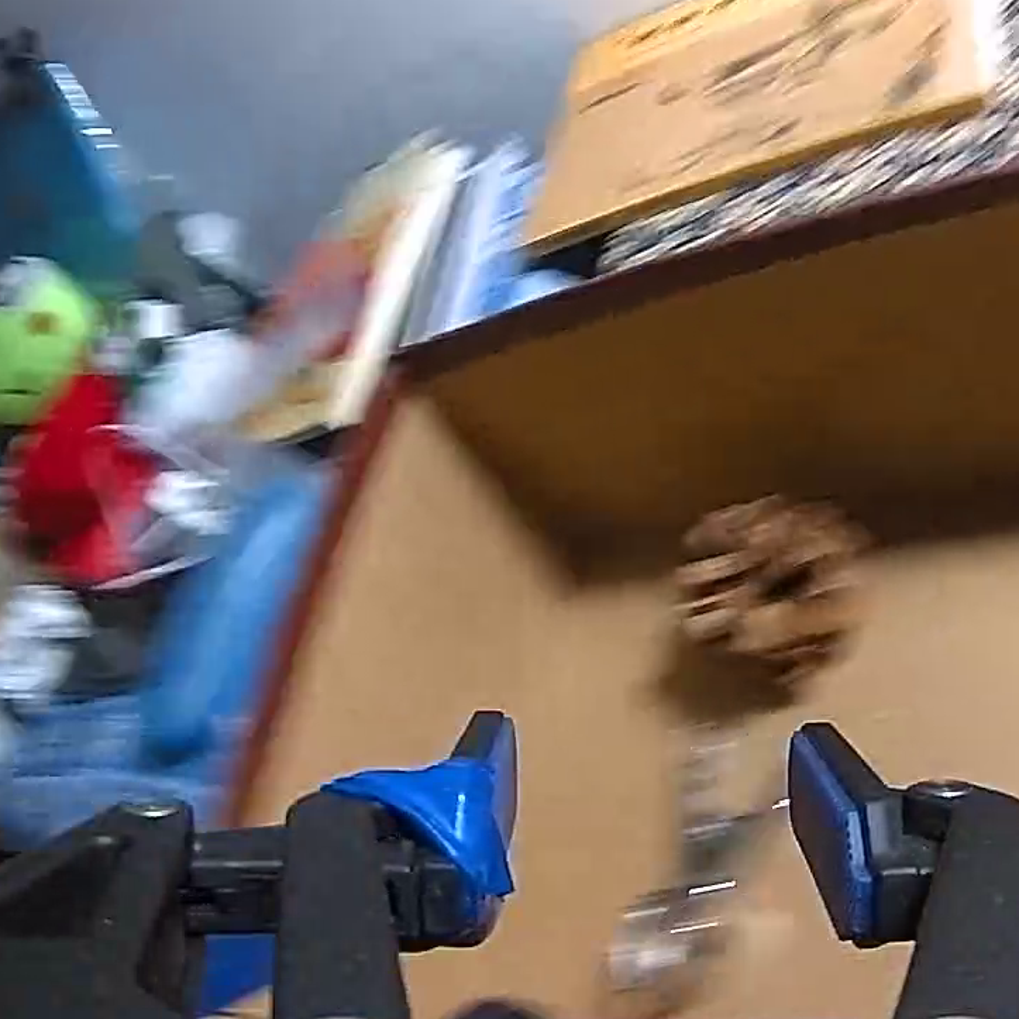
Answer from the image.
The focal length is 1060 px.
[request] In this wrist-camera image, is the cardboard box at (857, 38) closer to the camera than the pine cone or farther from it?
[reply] farther
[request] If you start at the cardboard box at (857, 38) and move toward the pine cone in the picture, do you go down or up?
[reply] down
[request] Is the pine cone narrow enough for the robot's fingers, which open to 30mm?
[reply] no
